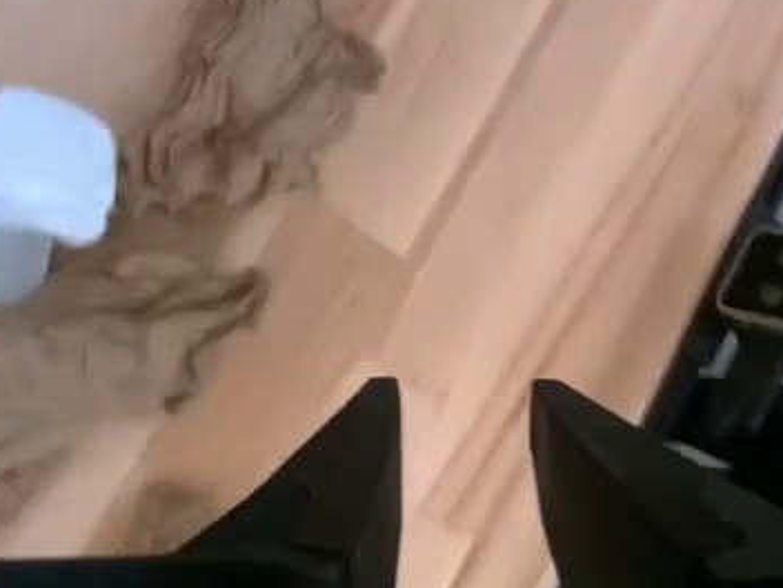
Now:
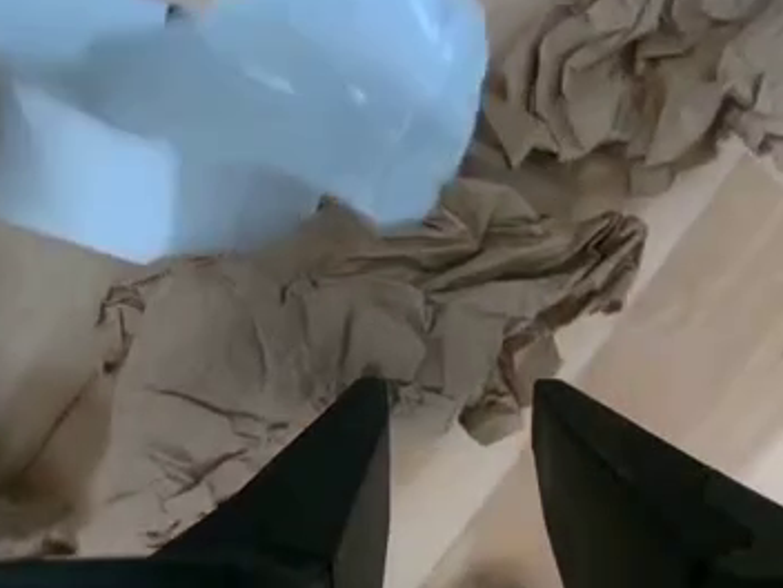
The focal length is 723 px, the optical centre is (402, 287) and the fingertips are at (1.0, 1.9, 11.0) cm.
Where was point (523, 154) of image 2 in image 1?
[142, 206]
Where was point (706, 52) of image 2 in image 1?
[255, 133]
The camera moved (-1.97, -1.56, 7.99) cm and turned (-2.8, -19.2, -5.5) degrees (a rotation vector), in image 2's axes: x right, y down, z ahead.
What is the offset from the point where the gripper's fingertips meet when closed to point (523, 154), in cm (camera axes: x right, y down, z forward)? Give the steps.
Match in image 1: (142, 206)
Lens distortion: small
Corrected for the turn = (142, 206) rotated by (2.8, 19.2, 5.5) degrees = (403, 163)
Shift in x = 403 - 523 = -120 px
Pixels from centre = 403 - 402 = 1 px
Depth = (focal length * move right - pixels from centre * move ahead) / shift = (723 * (-1.97) - 1 * 7.99) / (-120) = (-1424.31 - 7.99) / (-120) = -1432.3 / (-120) = 11.9 cm
Right of the camera = (x - centre x) * depth / focal length = (523 - 402) * 11.9 / 723 = 2.0 cm
Down from the camera = (y - centre y) * depth / focal length = (154 - 287) * 11.9 / 723 = -2.2 cm
Offset = (right, down, depth) - fingertips = (2.0, -2.2, 11.9) - (1.0, 1.9, 11.0) = (1.0, -4.1, 0.9) cm
Would the fingertips close on that exact spot? no
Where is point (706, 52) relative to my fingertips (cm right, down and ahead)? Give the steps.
Match in image 1: (255, 133)
Lens distortion: small
Corrected for the turn = (255, 133) rotated by (2.8, 19.2, 5.5) degrees = (517, 95)
Shift in x = 517 - 706 = -189 px
Pixels from centre = 517 - 402 = 115 px
Depth = (focal length * move right - pixels from centre * move ahead) / shift = (723 * (-1.97) - 115 * 7.99) / (-189) = (-1424.31 - 918.85) / (-189) = -2343.16 / (-189) = 12.4 cm
Right of the camera = (x - centre x) * depth / focal length = (706 - 402) * 12.4 / 723 = 5.2 cm
Down from the camera = (y - centre y) * depth / focal length = (52 - 287) * 12.4 / 723 = -4.0 cm
Offset = (right, down, depth) - fingertips = (5.2, -4.0, 12.4) - (1.0, 1.9, 11.0) = (4.2, -5.9, 1.4) cm
Would the fingertips close on that exact spot? no
